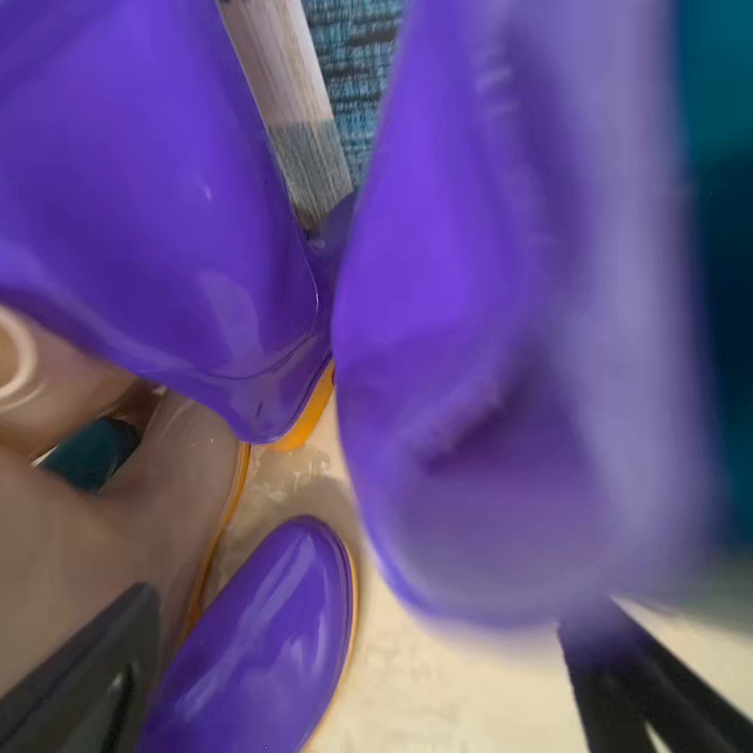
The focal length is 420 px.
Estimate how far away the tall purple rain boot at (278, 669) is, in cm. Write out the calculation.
Physical size: about 8.9 cm
Edges: (201, 618), (329, 703)
Apparent size = sqrt((329 - 201)^2 + (703 - 618)^2) = 154 px
Distance from the camera = focal length * physical size / apparent size = 420 * 8.9 / 154 = 24.3 cm
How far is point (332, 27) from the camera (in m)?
0.29
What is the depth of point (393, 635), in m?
0.27
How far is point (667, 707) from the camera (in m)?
0.06
